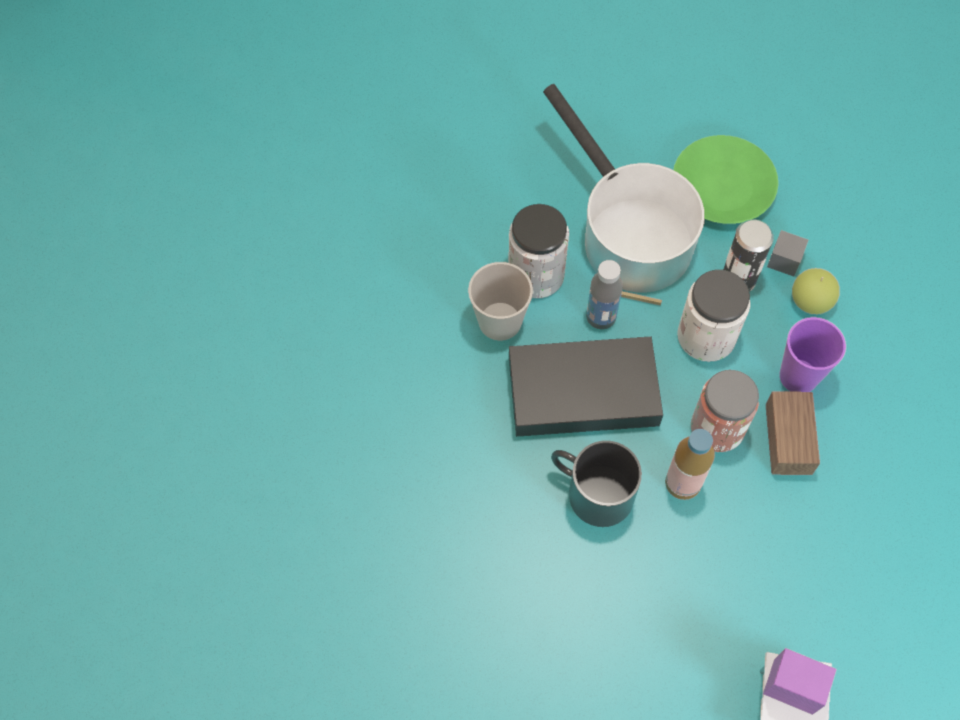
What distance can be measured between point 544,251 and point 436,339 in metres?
0.22

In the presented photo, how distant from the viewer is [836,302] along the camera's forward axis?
181.1 centimetres

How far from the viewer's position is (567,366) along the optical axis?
1.75 meters

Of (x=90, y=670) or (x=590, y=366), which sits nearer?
(x=90, y=670)

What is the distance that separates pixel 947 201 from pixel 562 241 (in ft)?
2.11

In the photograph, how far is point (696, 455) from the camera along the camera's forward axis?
159.0 cm

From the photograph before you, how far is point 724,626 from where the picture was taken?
1.64 m

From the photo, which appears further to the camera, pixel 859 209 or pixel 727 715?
pixel 859 209

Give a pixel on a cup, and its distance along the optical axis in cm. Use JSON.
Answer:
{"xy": [500, 299], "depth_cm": 183.6}

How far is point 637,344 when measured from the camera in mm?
1769

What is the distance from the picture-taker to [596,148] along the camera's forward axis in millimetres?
1842

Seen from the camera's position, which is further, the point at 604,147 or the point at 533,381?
the point at 604,147

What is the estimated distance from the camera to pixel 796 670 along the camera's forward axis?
1.48 meters

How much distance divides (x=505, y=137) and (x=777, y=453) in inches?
26.44

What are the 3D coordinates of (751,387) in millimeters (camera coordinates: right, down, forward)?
(363, 37, 1650)

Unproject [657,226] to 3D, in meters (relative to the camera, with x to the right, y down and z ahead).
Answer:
(0.273, -0.206, 1.898)

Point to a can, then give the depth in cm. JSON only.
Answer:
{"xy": [749, 251], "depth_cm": 173.5}

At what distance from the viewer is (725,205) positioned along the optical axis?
1.91 m

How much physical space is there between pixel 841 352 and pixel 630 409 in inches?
11.76
